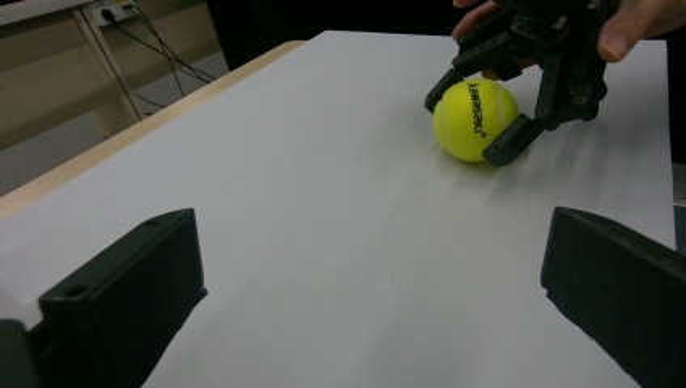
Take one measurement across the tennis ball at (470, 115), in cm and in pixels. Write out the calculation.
Physical span: about 6.6 cm
Opposite edges: (444, 150), (497, 82)
Span in the image = sqrt((497 - 444)^2 + (150 - 82)^2) = 86 px
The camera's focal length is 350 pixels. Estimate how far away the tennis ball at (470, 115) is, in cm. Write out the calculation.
Depth = focal length * physical span / span in the image = 350 * 6.6 / 86 = 26.9 cm
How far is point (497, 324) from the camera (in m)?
0.197
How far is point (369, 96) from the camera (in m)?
0.445
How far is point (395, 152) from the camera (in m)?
0.341
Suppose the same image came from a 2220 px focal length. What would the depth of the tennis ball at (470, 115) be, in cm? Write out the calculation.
Depth = focal length * physical span / span in the image = 2220 * 6.6 / 86 = 170.4 cm
